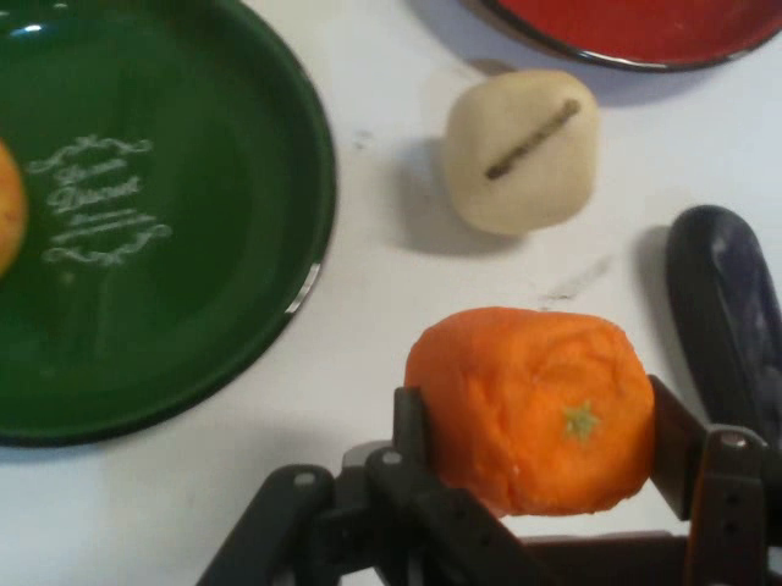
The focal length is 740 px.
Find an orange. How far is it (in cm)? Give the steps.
Pixel: (532, 408)
Endpoints: (428, 412), (654, 412)
Size in the image = 654 - 428 = 226 px
Actual size ~ 4.9 cm
Distance from the camera = focal length * actual size / size in the image = 740 * 4.9 / 226 = 16.0 cm
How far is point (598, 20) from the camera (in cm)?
41.2
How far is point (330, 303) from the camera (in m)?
0.345
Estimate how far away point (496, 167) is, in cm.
30.0
